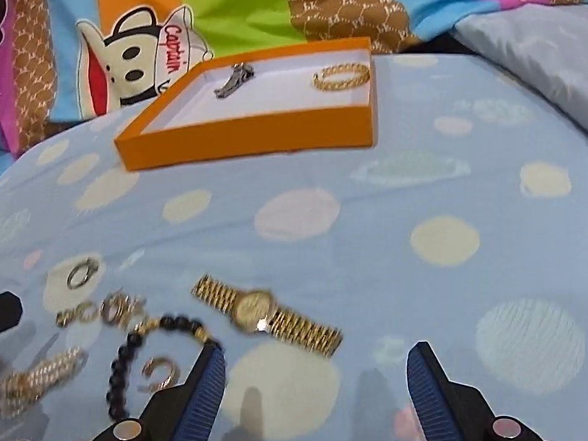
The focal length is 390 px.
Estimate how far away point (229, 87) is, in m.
0.389
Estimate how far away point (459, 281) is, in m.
0.170
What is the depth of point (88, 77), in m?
0.464
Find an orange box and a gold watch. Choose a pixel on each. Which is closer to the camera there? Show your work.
Orange box: at (343, 117), depth ≈ 24.7 cm
Gold watch: at (252, 310), depth ≈ 17.2 cm
Compare the depths: 17.2 < 24.7
Answer: gold watch
